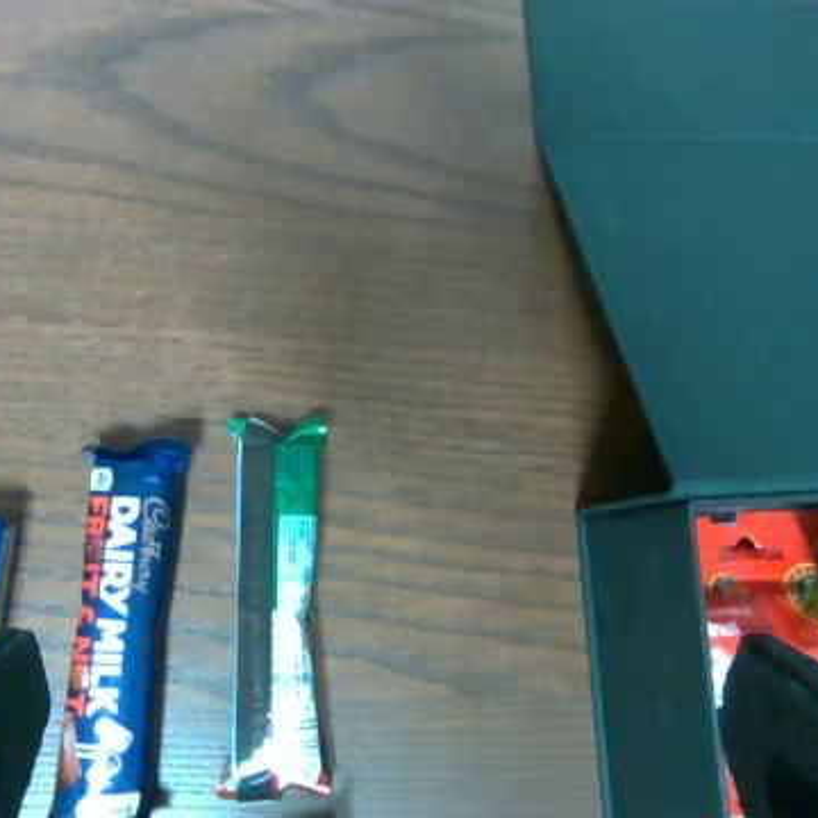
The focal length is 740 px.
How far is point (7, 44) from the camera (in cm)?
30.5
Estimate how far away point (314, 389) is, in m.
0.29
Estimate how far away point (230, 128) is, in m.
0.31
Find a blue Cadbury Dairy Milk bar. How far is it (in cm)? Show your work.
Pixel: (137, 478)
Edge pixels: (78, 624), (159, 632)
Size in pixels = sqrt((159 - 78)^2 + (632 - 624)^2) = 81 px
Physical size: about 2.7 cm
Distance = focal length * physical size / size in pixels = 740 * 2.7 / 81 = 24.7 cm
